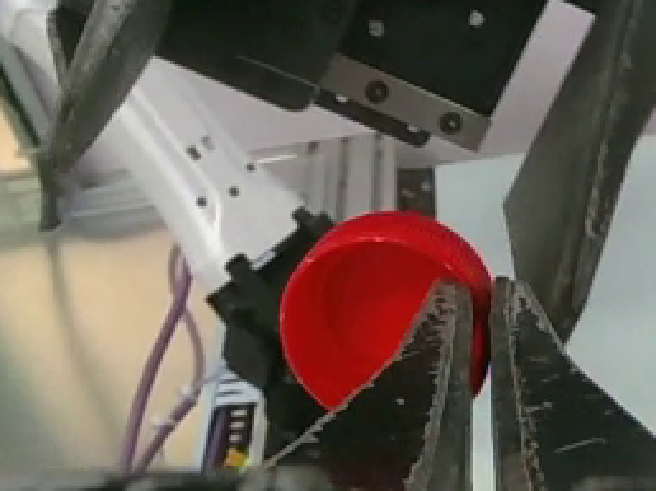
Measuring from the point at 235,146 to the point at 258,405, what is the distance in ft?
0.64

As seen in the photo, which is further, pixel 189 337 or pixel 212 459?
pixel 189 337

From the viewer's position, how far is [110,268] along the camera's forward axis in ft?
2.78

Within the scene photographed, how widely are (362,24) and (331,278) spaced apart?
106mm

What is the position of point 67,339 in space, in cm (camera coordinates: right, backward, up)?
(-19.2, -79.2, -6.9)

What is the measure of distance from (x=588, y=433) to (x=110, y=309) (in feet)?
2.45

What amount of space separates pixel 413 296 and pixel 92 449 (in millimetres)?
580

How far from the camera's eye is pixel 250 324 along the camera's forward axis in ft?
1.81

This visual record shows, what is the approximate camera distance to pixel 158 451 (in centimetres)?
67.7

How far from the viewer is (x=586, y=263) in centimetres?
17.9

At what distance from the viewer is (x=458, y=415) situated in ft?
0.31

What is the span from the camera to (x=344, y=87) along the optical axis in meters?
0.25

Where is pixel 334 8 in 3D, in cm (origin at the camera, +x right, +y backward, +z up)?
(0.2, -23.3, 5.5)

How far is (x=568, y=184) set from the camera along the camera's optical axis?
191mm

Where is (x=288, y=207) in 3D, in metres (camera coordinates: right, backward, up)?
(-0.020, -0.566, 0.022)

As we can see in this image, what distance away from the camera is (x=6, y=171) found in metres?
0.93

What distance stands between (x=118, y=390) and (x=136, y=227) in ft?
0.62

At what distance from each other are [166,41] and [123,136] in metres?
0.33

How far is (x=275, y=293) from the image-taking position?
547mm
